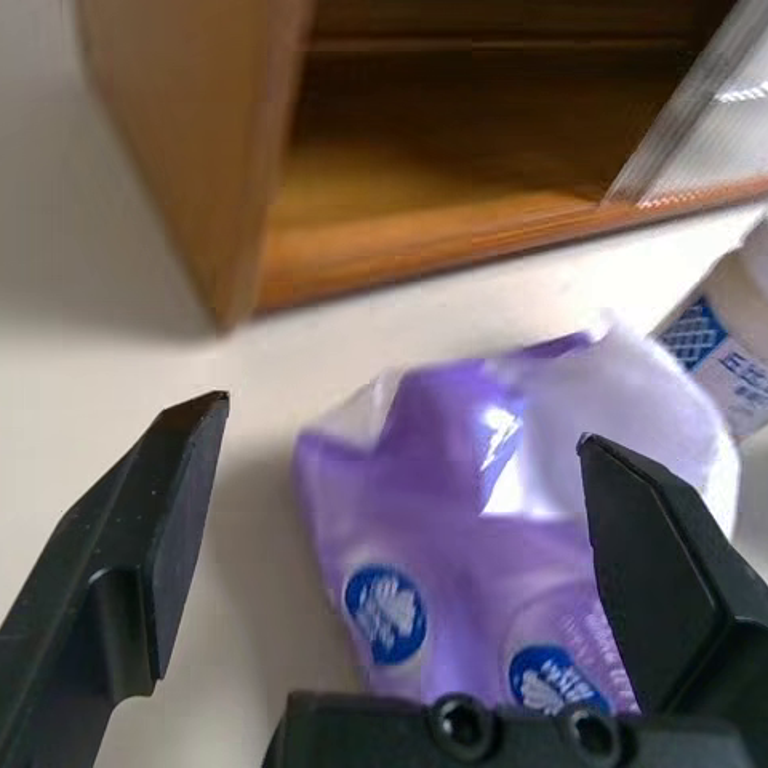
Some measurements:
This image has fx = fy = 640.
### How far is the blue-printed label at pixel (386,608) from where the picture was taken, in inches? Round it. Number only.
6

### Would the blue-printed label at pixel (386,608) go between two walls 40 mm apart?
Yes

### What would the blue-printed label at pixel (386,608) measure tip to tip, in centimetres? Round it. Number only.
2

